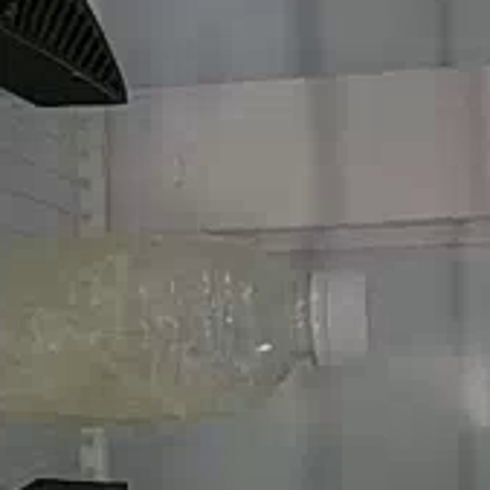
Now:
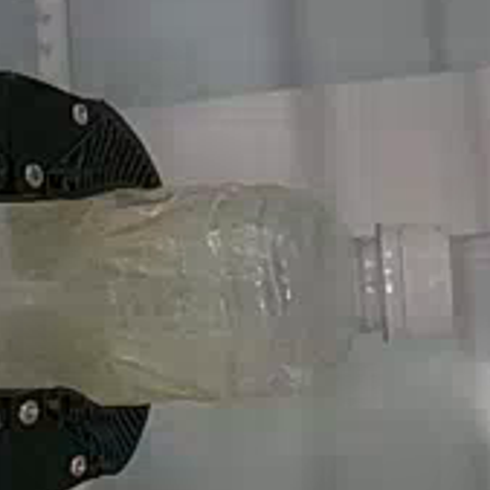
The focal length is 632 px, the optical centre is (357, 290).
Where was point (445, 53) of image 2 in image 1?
[450, 50]
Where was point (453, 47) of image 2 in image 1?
[457, 46]
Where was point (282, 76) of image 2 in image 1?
[300, 64]
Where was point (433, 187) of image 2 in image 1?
[433, 173]
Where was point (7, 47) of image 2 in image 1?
hidden
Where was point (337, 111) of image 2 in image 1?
[349, 100]
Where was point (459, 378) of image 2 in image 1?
[449, 350]
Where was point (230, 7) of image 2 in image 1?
out of view
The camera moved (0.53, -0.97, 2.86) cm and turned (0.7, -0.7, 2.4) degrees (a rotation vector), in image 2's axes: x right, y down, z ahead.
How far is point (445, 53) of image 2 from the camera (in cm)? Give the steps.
In image 1: (450, 50)
Lens distortion: small
Without the rotation = (450, 50) rotated by (-0.7, 0.7, -2.4) degrees = (448, 55)
Disparity in x = 448 − 445 = 3 px, too small to triangulate
Depth by eye ≈ 33.2 cm
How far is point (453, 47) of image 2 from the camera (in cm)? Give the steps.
In image 1: (457, 46)
Lens distortion: small
Without the rotation = (457, 46) rotated by (-0.7, 0.7, -2.4) degrees = (454, 50)
Disparity in y = 50 − 47 = 3 px, too small to triangulate
Depth by eye ≈ 33.2 cm
